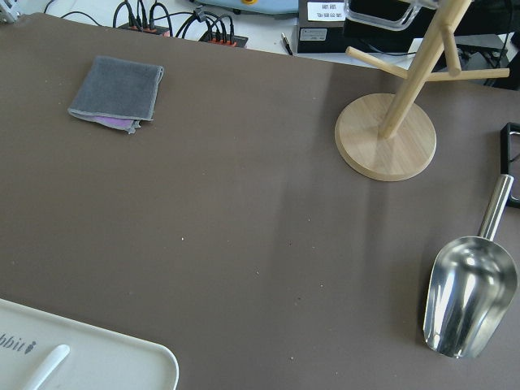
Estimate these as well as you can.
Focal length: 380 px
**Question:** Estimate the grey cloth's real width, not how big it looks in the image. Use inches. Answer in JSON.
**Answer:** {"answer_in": 5.0}

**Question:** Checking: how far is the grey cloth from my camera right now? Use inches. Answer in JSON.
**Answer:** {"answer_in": 23.9}

